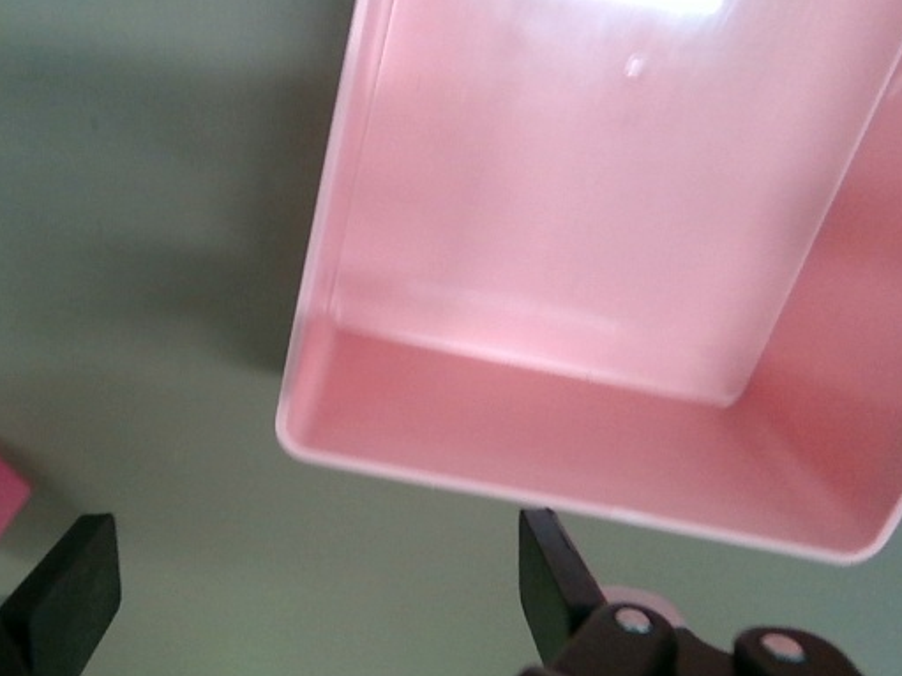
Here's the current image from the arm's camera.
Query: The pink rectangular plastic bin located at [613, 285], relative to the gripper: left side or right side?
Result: right
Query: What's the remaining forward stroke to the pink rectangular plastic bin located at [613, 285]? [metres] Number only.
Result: 0.172
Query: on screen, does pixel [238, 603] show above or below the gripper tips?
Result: below
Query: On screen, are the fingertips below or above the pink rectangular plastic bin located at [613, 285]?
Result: below
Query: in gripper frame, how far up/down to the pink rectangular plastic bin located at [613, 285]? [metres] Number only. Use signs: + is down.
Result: -0.035
